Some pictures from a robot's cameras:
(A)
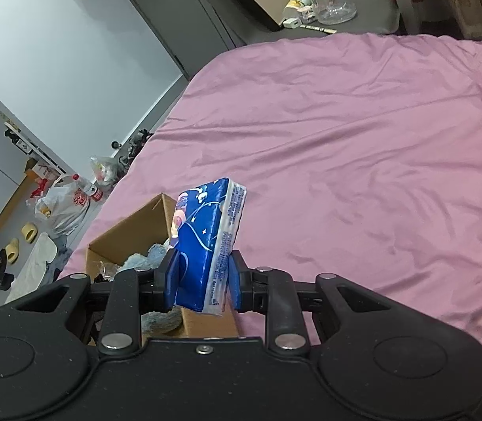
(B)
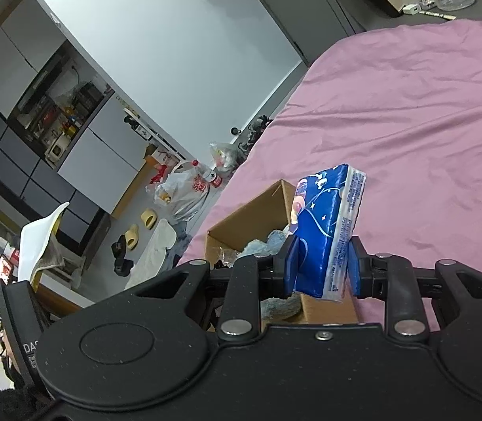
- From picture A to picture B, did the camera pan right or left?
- left
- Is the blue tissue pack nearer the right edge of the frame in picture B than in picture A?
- yes
